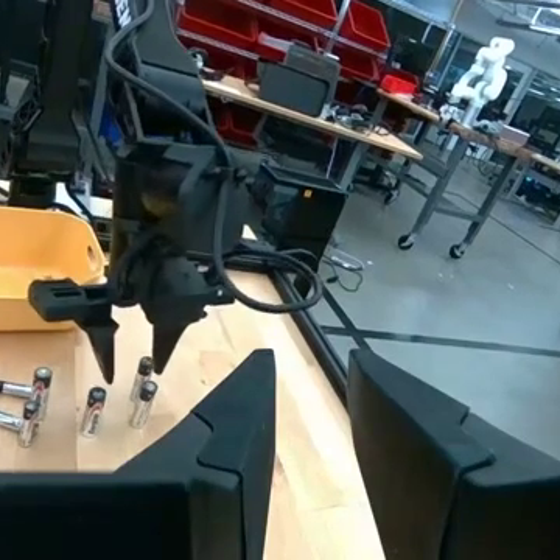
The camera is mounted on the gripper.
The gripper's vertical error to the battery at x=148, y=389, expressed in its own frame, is 19 cm down.
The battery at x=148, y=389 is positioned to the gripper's left.
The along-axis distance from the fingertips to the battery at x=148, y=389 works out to 28 cm.
